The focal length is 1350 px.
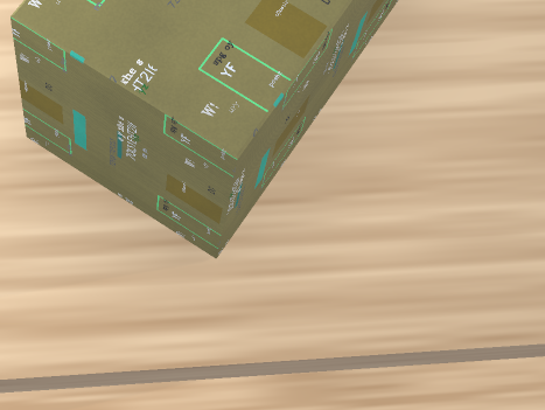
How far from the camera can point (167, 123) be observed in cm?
35.4

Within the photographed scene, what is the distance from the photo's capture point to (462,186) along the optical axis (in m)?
0.436

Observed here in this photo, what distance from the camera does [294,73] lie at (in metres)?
0.357

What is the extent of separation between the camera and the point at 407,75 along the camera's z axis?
0.450 meters

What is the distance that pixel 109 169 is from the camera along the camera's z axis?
407mm

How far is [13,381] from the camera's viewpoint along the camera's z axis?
0.399m

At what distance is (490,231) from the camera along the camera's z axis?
432mm

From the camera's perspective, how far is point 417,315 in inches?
16.46

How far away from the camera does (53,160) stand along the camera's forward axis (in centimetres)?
42.4
